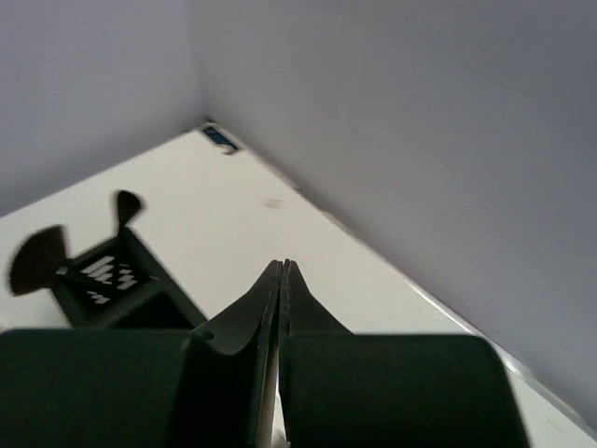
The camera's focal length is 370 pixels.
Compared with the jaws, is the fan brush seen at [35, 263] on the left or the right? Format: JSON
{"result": "left"}
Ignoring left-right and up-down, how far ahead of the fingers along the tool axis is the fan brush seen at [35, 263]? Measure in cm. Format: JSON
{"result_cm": 12.5}
